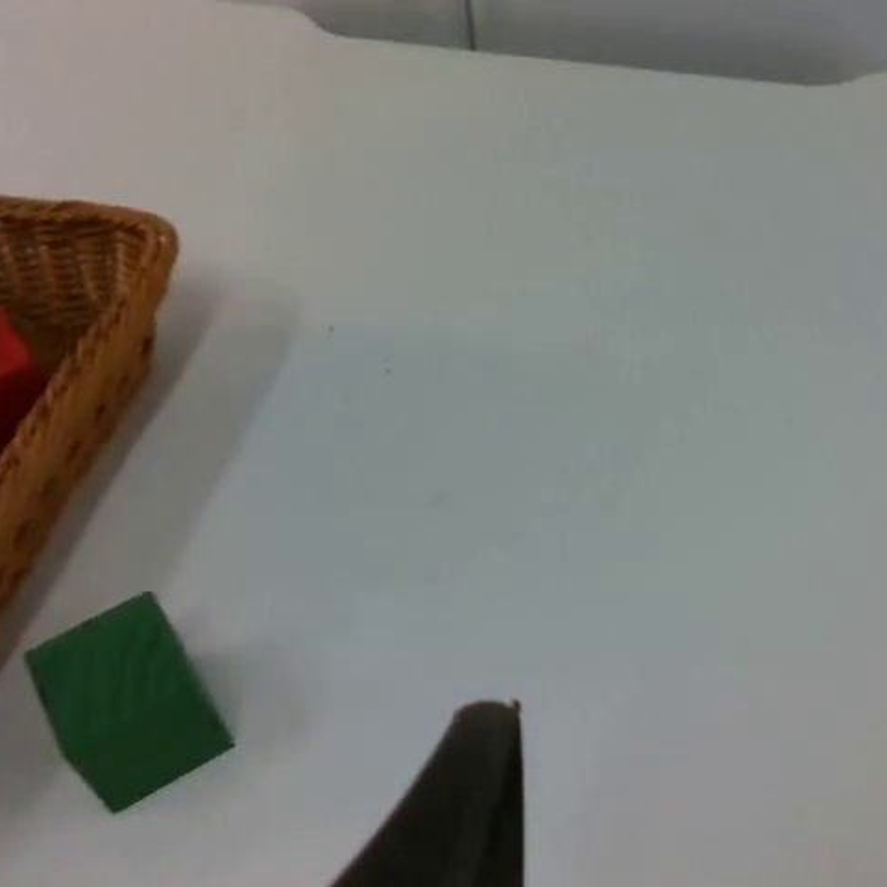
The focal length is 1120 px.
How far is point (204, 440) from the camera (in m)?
0.541
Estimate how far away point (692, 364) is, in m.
0.559
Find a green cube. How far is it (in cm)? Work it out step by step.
Pixel: (130, 710)
Edges: (82, 623), (167, 784)
Apparent span = √((167 - 82)² + (784 - 623)²) = 182 px
True span ≈ 6.8 cm
Distance = focal length × true span / apparent span = 1120 × 6.8 / 182 = 41.8 cm
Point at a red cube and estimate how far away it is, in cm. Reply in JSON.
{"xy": [10, 374], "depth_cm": 49.3}
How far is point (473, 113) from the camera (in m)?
0.718
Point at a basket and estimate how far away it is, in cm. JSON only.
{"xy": [76, 272], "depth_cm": 57.9}
